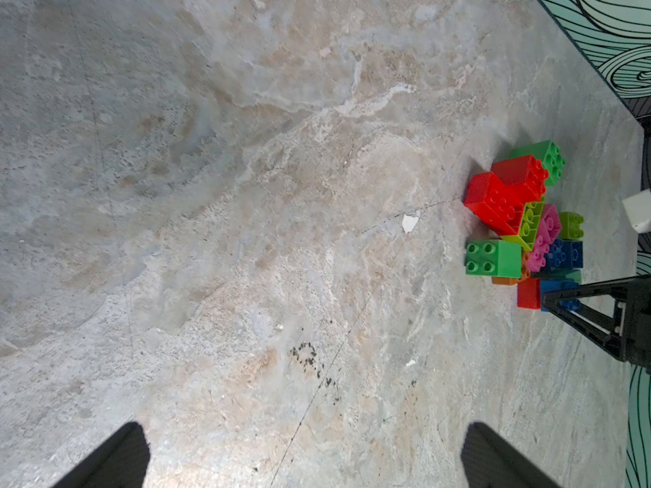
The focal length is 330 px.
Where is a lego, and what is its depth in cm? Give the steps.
Pixel: (494, 256)
Edges: (466, 255), (521, 260)
Apparent span = √((521 - 466)² + (260 - 255)²) = 55 px
True span ≈ 5.1 cm
Depth = focal length × true span / apparent span = 330 × 5.1 / 55 = 30.6 cm
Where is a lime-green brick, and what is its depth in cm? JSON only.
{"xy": [544, 149], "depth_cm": 35.2}
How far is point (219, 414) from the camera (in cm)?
19.9
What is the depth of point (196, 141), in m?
0.20
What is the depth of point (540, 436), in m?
0.40
